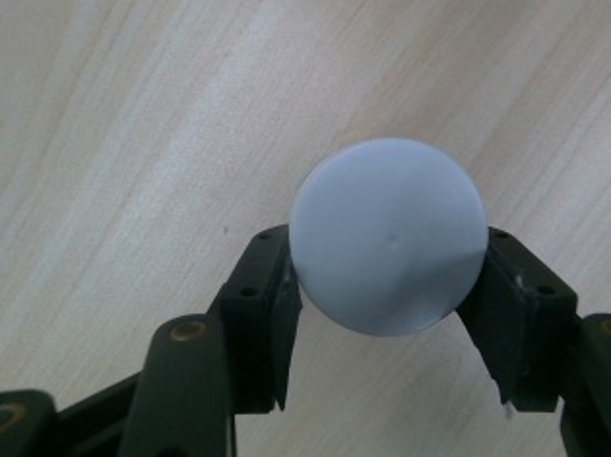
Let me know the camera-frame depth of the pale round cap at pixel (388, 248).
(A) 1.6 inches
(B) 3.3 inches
(B) 3.3 inches
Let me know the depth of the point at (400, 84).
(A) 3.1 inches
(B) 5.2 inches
(B) 5.2 inches
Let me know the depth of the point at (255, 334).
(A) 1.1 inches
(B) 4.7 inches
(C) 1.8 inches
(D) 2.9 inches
(D) 2.9 inches
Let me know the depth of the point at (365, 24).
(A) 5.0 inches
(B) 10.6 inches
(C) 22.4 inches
(A) 5.0 inches
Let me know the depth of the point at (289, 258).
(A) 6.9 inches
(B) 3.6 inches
(B) 3.6 inches
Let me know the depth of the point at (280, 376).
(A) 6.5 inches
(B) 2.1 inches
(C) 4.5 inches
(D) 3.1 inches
(D) 3.1 inches
